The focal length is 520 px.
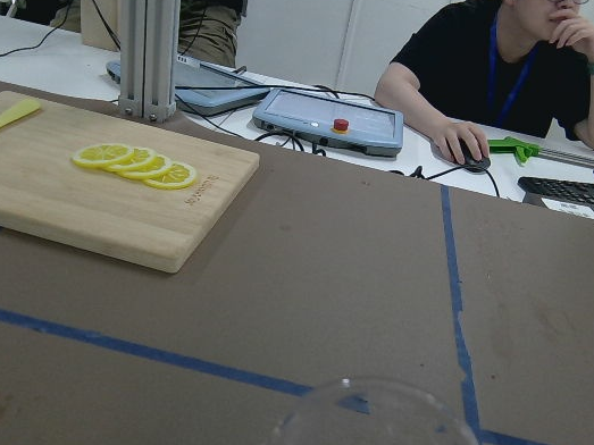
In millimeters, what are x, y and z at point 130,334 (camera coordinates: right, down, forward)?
(-115, 77, 370)

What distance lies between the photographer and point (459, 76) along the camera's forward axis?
1.353 m

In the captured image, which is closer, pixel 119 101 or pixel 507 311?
pixel 507 311

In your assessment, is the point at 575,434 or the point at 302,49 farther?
the point at 302,49

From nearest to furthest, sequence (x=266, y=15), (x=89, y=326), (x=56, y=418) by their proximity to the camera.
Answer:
(x=56, y=418) → (x=89, y=326) → (x=266, y=15)

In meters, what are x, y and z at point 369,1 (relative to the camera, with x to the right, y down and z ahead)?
(0.328, -0.998, 2.350)

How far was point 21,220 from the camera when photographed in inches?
17.37

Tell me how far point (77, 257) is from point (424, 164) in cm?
72.4

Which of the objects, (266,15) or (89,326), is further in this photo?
(266,15)

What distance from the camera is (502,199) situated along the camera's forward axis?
0.672 m

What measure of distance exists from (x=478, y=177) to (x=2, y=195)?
0.808 metres

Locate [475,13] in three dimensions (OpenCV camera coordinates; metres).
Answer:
(0.457, -0.538, 1.321)

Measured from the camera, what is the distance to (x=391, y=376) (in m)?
0.374

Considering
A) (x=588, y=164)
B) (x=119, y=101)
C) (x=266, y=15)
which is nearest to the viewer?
(x=119, y=101)

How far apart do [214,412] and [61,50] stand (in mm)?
1169

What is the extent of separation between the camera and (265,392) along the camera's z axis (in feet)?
1.128

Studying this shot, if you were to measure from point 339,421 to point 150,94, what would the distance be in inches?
19.74

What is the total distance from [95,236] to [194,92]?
0.673 metres

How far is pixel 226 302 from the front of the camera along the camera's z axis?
1.360 ft

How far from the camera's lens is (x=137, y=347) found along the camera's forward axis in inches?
14.18

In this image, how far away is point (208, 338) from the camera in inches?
14.86

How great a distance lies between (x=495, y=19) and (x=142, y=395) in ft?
4.255

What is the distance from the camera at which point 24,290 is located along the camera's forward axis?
392mm
